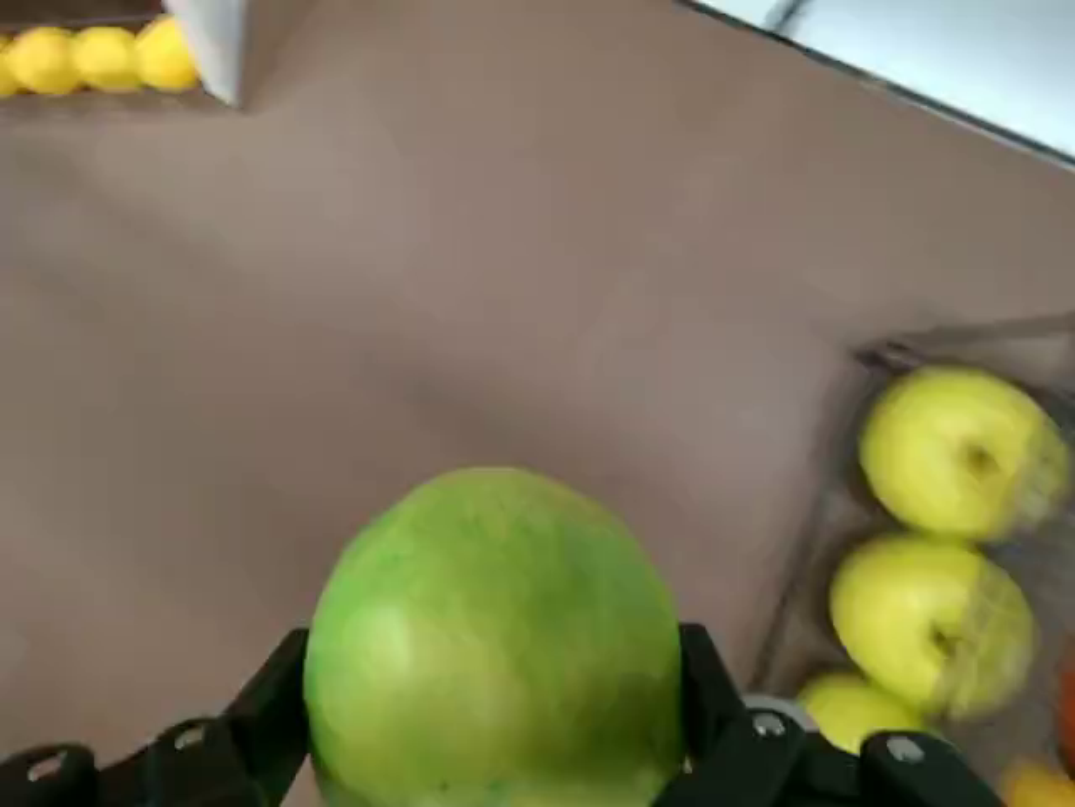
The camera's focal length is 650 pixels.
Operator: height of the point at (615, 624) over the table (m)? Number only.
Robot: 0.432
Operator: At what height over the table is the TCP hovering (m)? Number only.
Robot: 0.399
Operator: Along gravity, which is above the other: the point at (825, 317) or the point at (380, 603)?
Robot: point at (380, 603)
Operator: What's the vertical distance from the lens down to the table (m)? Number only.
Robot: 0.551
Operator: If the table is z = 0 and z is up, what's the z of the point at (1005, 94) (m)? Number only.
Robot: 0.000
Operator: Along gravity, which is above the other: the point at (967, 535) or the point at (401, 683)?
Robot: point at (401, 683)
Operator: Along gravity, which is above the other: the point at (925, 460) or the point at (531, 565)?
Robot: point at (531, 565)
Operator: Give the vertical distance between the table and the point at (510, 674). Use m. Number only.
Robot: 0.447
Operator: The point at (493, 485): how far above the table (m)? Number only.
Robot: 0.422
